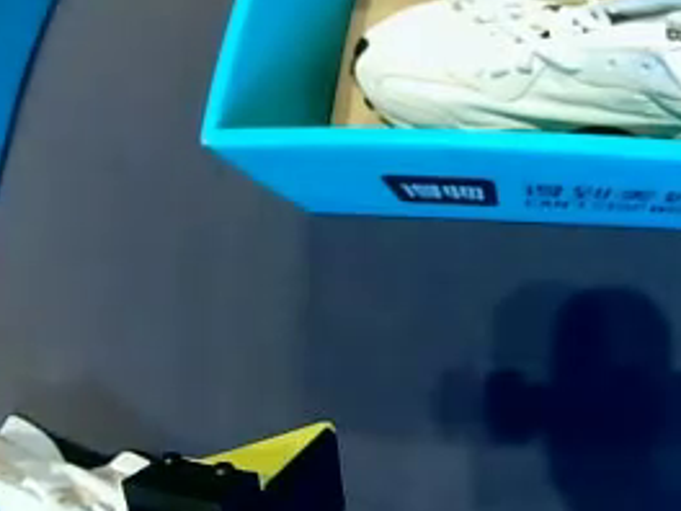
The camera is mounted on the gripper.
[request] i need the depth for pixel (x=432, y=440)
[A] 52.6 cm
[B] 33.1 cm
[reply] [B]
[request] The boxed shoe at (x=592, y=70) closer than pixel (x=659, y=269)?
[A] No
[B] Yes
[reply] [B]
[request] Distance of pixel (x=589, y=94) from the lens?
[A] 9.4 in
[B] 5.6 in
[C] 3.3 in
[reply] [A]
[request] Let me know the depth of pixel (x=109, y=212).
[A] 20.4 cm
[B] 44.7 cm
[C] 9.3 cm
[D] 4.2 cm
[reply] [B]
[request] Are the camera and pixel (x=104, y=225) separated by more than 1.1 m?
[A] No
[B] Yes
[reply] [A]
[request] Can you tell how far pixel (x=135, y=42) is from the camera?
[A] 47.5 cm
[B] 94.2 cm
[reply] [A]
